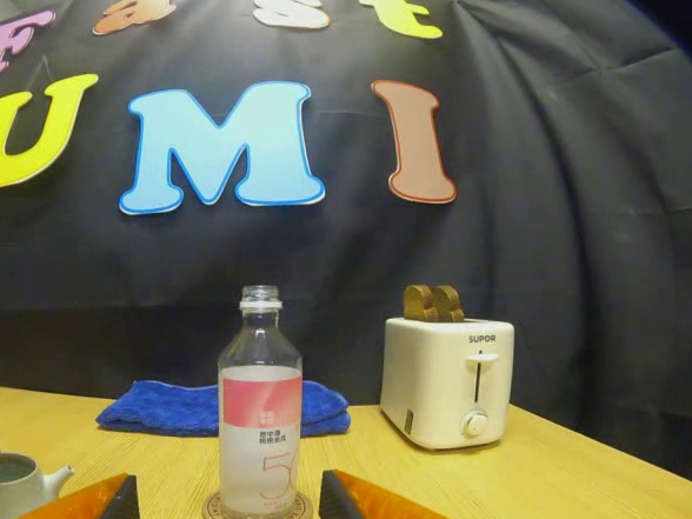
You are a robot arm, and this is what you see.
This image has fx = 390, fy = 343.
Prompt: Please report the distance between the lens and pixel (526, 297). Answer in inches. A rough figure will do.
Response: 28 in

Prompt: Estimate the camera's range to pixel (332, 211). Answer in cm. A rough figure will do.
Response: 66 cm

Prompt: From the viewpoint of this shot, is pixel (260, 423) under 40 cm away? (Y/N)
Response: Y

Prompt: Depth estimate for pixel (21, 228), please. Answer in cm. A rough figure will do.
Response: 54 cm

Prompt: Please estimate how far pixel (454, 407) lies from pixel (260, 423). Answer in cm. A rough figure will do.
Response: 26 cm

